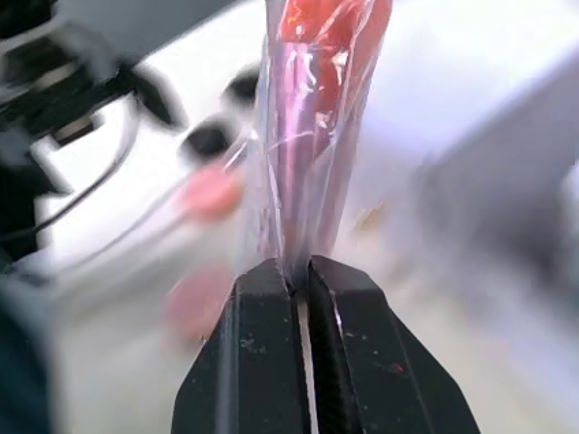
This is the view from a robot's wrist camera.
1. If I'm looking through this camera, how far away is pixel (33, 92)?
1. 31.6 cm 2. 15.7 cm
1
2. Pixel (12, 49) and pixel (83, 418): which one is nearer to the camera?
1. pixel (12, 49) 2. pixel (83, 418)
1
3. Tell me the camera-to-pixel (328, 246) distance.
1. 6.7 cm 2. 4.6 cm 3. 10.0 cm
3
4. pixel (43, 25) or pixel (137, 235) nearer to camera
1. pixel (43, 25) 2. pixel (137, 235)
1
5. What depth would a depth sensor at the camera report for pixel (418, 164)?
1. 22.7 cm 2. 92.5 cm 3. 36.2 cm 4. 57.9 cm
1
